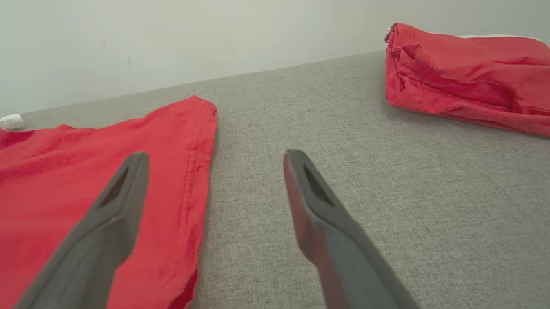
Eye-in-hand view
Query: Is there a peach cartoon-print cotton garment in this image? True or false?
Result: false
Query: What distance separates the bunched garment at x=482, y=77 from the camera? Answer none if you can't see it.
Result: 28.9 cm
